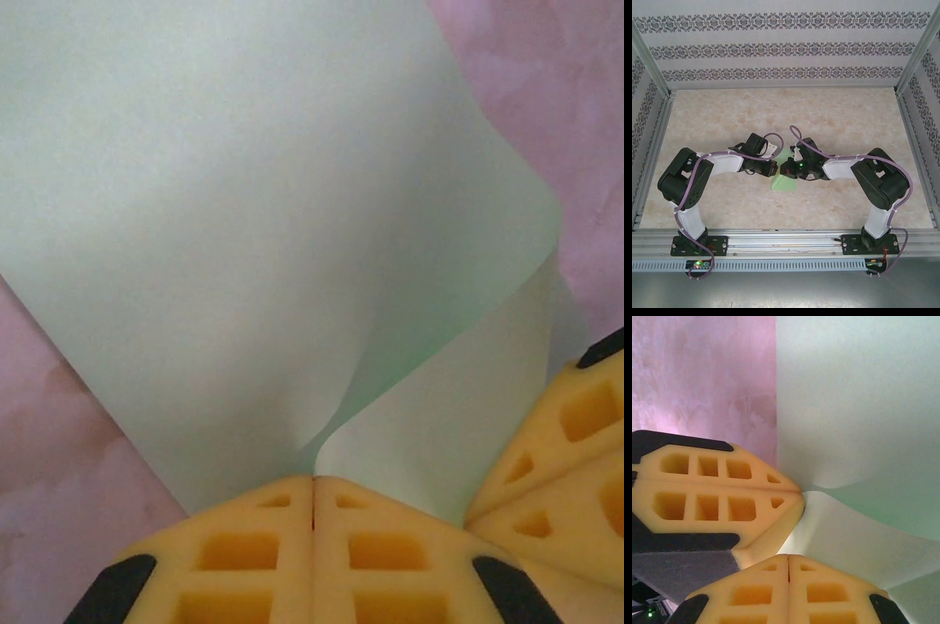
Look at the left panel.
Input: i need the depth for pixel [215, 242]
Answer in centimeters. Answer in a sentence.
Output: The camera is separated from pixel [215, 242] by 8.9 cm.
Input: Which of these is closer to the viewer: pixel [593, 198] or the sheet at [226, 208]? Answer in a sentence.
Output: In this photo, of pixel [593, 198] and the sheet at [226, 208], the one closer to the camera is the sheet at [226, 208].
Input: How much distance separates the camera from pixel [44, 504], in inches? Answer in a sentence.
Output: In this image, the depth of pixel [44, 504] is roughly 3.1 in.
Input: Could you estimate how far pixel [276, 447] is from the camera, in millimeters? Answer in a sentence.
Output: The distance from the camera to pixel [276, 447] is 93 mm.
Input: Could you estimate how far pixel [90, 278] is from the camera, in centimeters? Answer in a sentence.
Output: Relative to the camera, pixel [90, 278] sits at a depth of 8.1 cm.
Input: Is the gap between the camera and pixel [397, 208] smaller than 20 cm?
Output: yes
